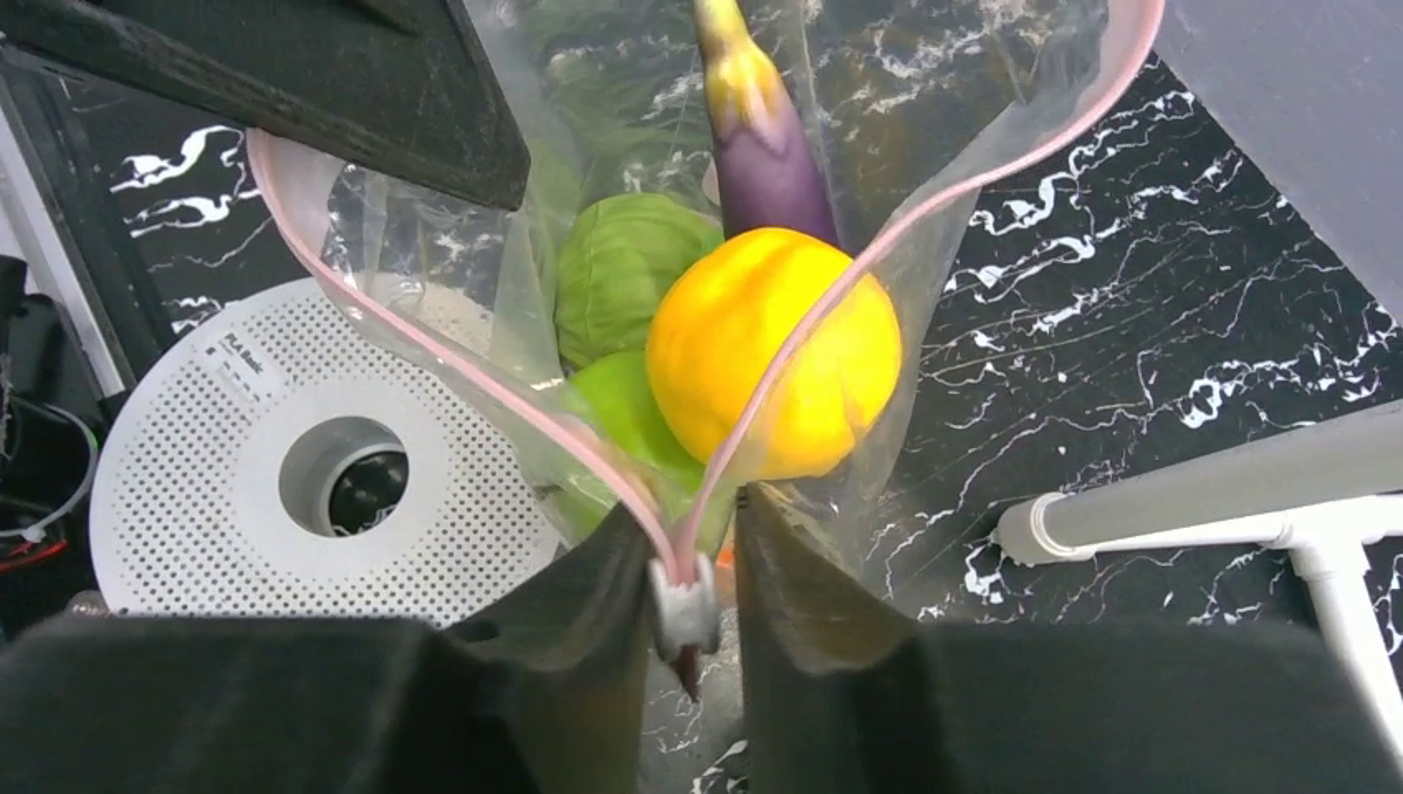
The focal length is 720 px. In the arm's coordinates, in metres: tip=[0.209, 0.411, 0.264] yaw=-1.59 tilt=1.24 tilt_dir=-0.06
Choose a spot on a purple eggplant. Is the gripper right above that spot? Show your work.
Purple eggplant: at (771, 186)
Going straight down, the gripper lands at: (640, 604)
Offset right in the image ≈ 0.028 m
Offset up in the image ≈ 0.105 m
Image right, in the arm's axes = (cos(yaw), sin(yaw)) = (cos(-1.59), sin(-1.59)) = (-0.019, -1.000)
Image up, in the arm's axes = (-sin(yaw), cos(yaw)) = (1.000, -0.019)
Move = offset right * image right + offset up * image up = 0.028 * (-0.019, -1.000) + 0.105 * (1.000, -0.019) = (0.104, -0.030) m
Target = tip + move = (0.209, 0.411) + (0.104, -0.030) = (0.313, 0.381) m
Distance to move = sqrt(0.104^2 + (-0.030)^2) = 0.108 m
Lined up (within 0.02 m)? 0.108 >= 0.02, so no
